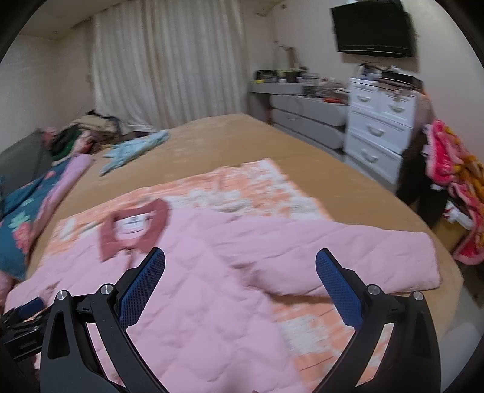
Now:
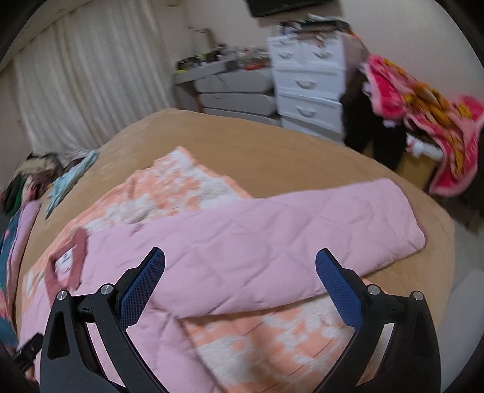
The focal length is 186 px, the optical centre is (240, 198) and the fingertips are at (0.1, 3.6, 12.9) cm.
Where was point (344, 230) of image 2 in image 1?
[393, 259]
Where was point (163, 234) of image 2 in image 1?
[264, 230]
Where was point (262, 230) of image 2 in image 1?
[345, 245]
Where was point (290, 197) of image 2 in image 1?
[362, 228]
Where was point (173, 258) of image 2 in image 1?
[281, 249]
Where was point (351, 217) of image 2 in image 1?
[398, 252]
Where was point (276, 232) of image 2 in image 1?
[353, 248]
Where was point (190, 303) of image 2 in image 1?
[295, 284]
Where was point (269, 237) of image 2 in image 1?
[348, 251]
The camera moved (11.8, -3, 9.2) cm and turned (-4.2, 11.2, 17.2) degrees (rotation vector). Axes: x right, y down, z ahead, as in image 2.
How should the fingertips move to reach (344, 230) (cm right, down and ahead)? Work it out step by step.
Same point in image 1: (393, 259)
Lens distortion: significant, but it mostly cancels in the depth
Without the rotation = (393, 259) rotated by (4.2, -11.2, -17.2) degrees = (346, 202)
Parallax in y = 202 - 230 = -28 px
Pixels from centre = 202 - 198 = 4 px
Depth = (focal length * move down - pixels from centre * move ahead) / parallax = (186 * (-3) - 4 * 9.2) / (-28) = (-558 - 36.8) / (-28) = -594.8 / (-28) = 21.2 cm
Right of the camera ≈ 13.5 cm
Down from the camera ≈ 4.1 cm
From the fingertips = (right, down, depth) - fingertips = (13.5, 4.1, 21.2) - (0.1, 3.6, 12.9) = (13.4, 0.5, 8.3) cm
Between the fingers? no
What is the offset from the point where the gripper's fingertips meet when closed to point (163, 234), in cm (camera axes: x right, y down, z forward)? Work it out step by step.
Same point in image 1: (264, 230)
Lens distortion: too large to triangulate
Estimated depth ≈ 28.1 cm
Right of the camera ≈ -12.6 cm
Down from the camera ≈ 5.9 cm
From the fingertips = (right, down, depth) - fingertips = (-12.6, 5.9, 28.1) - (0.1, 3.6, 12.9) = (-12.7, 2.3, 15.2) cm
Between the fingers? no
